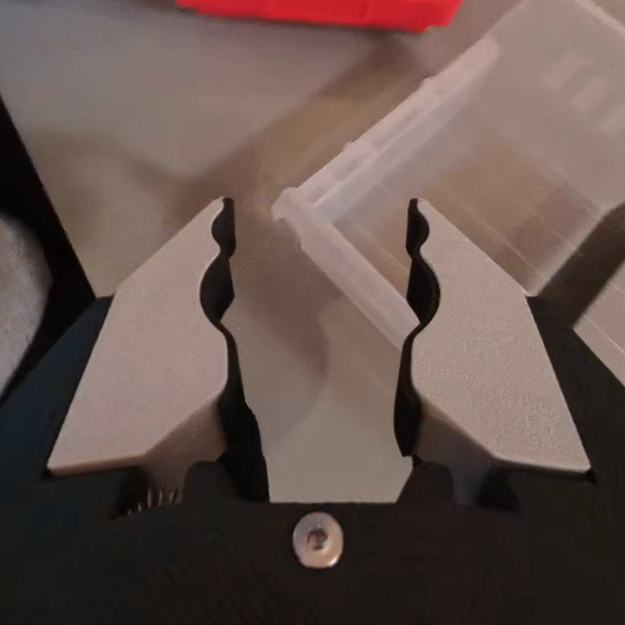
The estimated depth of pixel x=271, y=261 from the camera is 28.2 cm.
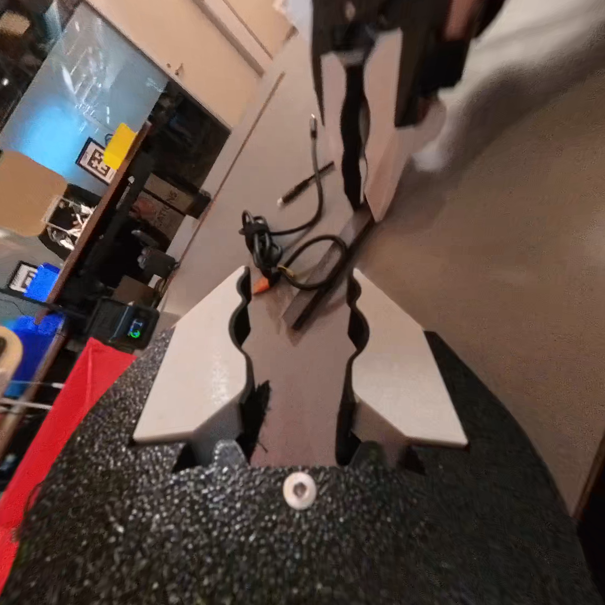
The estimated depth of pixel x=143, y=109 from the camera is 323.8 cm.
